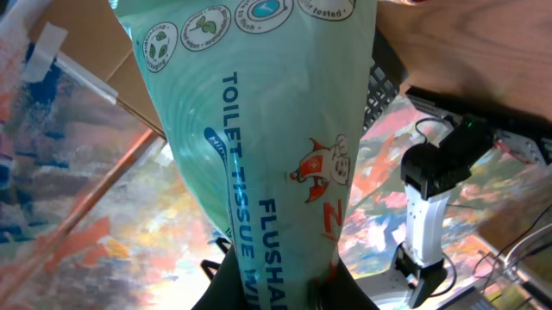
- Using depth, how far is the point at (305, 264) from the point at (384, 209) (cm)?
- about 139.4 cm
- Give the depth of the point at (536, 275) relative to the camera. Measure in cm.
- about 134.4 cm
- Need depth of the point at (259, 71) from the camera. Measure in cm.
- about 7.8 cm
